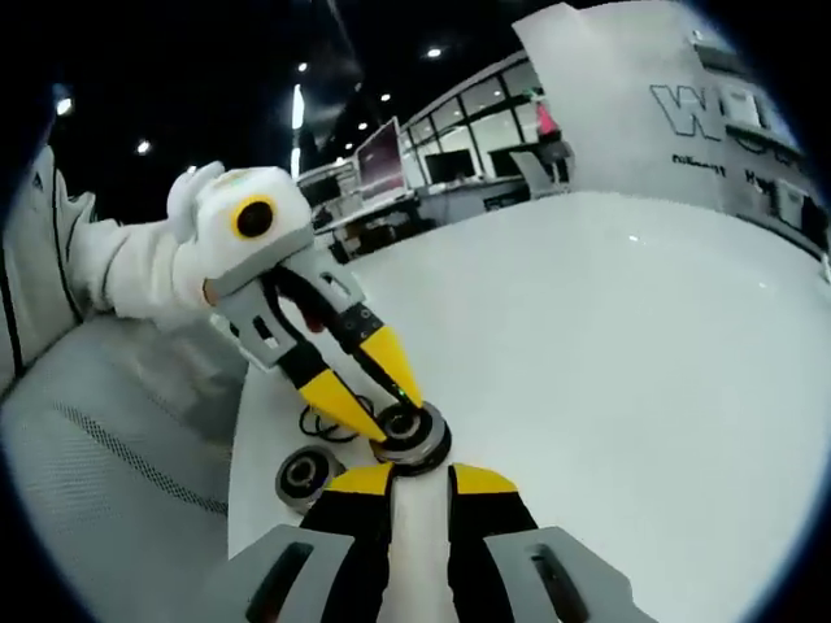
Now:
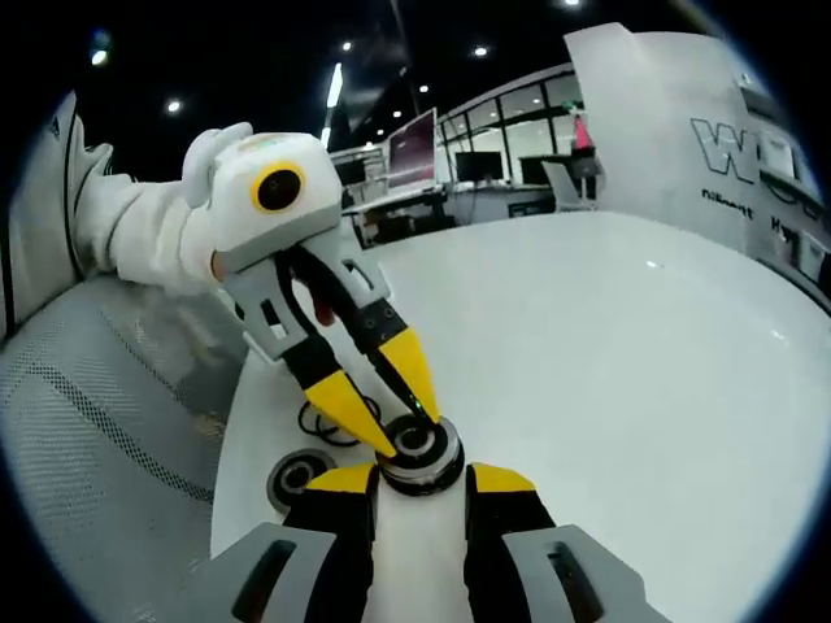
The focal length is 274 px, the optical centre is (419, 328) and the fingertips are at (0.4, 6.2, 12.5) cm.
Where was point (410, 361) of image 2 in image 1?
[390, 354]
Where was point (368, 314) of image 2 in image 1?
[347, 318]
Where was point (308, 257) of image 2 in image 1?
[290, 275]
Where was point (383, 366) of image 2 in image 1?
[366, 361]
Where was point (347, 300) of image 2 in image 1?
[327, 308]
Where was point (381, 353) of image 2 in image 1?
[362, 350]
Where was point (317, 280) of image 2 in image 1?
[301, 295]
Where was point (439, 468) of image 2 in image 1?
[426, 448]
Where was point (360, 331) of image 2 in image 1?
[343, 334]
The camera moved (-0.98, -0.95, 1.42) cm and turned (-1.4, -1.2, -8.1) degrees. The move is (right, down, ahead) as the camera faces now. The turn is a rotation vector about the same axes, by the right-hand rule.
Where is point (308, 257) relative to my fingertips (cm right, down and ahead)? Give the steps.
Match in image 1: (290, 275)
Lens distortion: small
With the camera's turn undone = (290, 275) rotated by (1.4, 1.2, 8.1) degrees = (305, 251)
Shift in y = 251 - 257 = -6 px, too small to triangulate
Estimated depth ≈ 13.6 cm
Right of the camera ≈ -6.0 cm
Down from the camera ≈ -3.8 cm
From the fingertips = (right, down, depth) - fingertips = (-6.0, -3.8, 13.6) - (0.4, 6.2, 12.5) = (-6.4, -10.0, 1.1) cm
Is that point where the fingertips would close? no
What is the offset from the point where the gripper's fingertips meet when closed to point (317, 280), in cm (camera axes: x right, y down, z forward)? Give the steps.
Match in image 1: (301, 295)
Lens distortion: too large to triangulate
Estimated depth ≈ 14.5 cm
Right of the camera ≈ -5.7 cm
Down from the camera ≈ -2.6 cm
From the fingertips = (right, down, depth) - fingertips = (-5.7, -2.6, 14.5) - (0.4, 6.2, 12.5) = (-6.1, -8.8, 2.0) cm
Is that point where the fingertips would close? no
